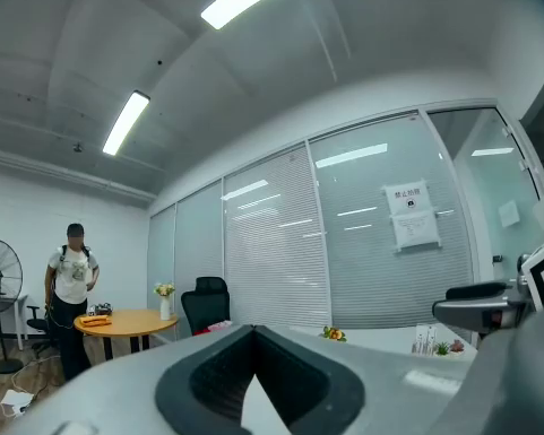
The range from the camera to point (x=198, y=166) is 2404 millimeters.
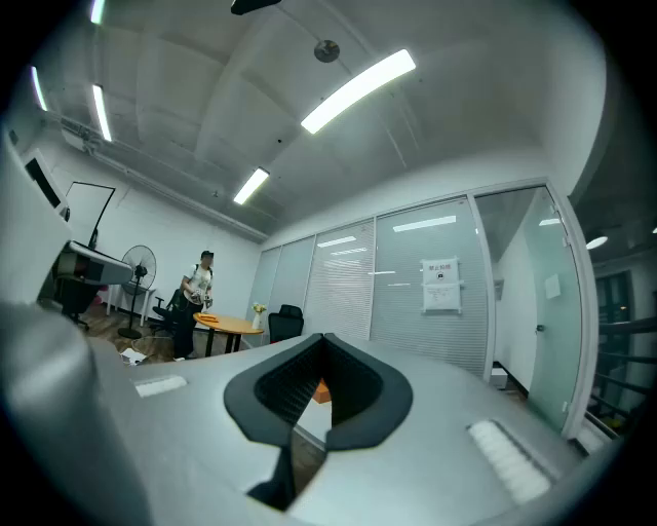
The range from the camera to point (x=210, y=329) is 1723 millimeters.
